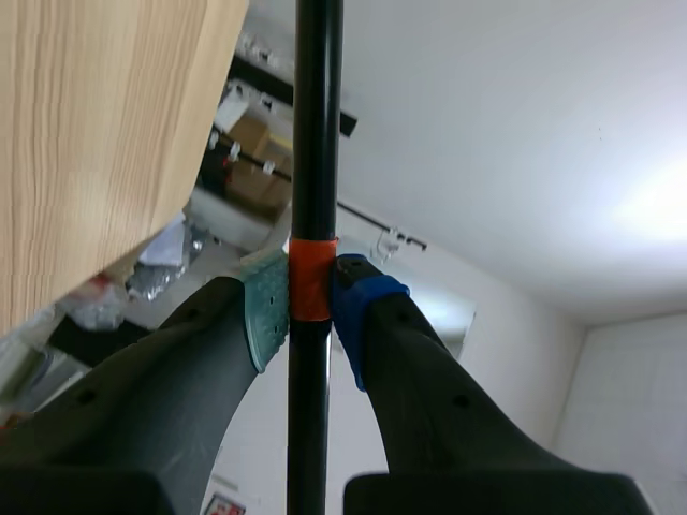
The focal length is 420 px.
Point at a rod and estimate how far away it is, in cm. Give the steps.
Position in the image: (318, 129)
Edges: (290, 256), (333, 257)
Apparent span = sqrt((333 - 290)^2 + (257 - 256)^2) = 43 px
Actual span ≈ 1.2 cm
Distance from the camera = focal length * actual span / apparent span = 420 * 1.2 / 43 = 11.7 cm
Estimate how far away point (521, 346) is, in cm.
257.6
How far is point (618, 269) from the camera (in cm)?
202.7
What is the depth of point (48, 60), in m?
0.210
